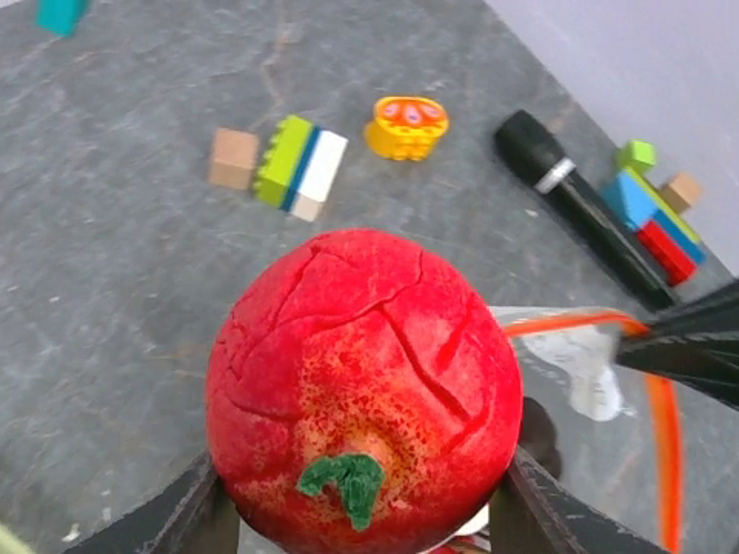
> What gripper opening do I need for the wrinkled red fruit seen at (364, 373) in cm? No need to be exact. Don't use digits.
six centimetres
